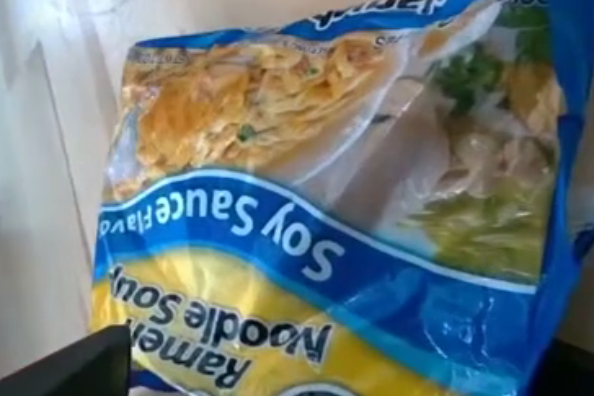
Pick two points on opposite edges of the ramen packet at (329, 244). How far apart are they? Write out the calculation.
True size ≈ 10.6 cm
Edge pixels: (97, 244), (591, 244)
Apparent size = 591 - 97 = 494 px
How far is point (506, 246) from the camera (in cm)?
7.8
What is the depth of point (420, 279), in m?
0.084
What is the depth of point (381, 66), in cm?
9.2
